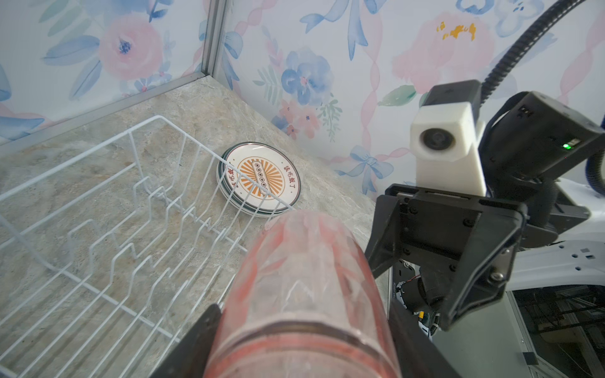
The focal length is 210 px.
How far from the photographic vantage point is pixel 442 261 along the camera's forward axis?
0.186 meters

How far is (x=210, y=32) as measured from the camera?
23.09 inches

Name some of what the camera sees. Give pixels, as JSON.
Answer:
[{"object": "plate", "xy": [260, 176]}]

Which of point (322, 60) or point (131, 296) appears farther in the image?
point (322, 60)

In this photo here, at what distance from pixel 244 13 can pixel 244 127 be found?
27.3cm

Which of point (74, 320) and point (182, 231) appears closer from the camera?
point (74, 320)

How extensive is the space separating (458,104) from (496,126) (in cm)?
10.8

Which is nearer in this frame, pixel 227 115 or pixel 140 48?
pixel 140 48

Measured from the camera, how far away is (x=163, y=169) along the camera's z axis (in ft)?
1.341

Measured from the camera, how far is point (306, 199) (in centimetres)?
55.1

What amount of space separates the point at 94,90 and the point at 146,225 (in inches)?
11.20

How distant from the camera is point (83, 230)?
0.304 m

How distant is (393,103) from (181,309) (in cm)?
61.8

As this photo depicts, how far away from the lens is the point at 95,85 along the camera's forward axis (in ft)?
1.329

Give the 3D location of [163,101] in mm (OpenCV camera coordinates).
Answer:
(-314, -203, 496)

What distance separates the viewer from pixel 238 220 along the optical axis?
0.427 meters

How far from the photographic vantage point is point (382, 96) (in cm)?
55.5

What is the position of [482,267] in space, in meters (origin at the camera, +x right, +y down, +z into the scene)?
(0.118, 0.044, 0.135)
